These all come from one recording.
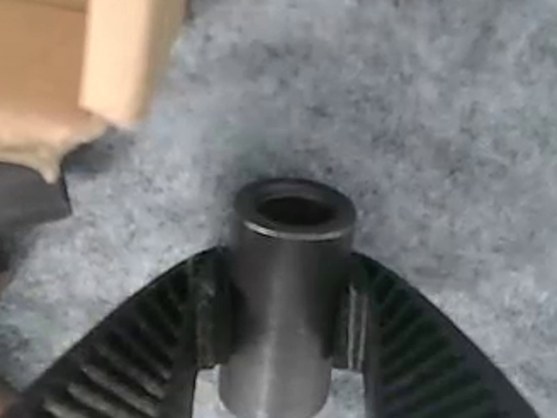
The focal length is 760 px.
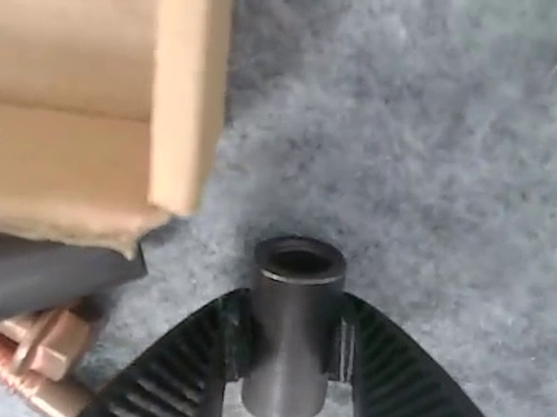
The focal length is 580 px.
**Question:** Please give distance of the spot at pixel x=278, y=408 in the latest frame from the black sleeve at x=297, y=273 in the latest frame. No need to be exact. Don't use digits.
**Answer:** Three centimetres

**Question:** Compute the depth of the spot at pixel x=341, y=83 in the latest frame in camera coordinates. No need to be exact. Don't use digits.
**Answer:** Eleven centimetres

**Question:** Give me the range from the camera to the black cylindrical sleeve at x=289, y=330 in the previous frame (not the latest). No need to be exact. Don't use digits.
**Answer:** Eleven centimetres

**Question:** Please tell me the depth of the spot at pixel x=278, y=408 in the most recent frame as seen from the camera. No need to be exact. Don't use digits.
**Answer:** Twelve centimetres

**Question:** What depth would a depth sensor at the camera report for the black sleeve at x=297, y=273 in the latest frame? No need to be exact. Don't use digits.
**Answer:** Eleven centimetres

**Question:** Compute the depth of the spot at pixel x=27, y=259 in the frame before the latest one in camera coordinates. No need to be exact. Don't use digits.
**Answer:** Thirteen centimetres

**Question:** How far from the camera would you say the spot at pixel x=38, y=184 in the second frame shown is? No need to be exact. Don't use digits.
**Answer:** Eight centimetres

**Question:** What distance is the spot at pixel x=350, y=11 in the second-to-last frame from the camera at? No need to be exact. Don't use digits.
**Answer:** Eleven centimetres

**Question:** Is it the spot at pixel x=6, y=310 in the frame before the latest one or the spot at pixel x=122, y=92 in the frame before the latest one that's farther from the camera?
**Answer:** The spot at pixel x=6, y=310 in the frame before the latest one

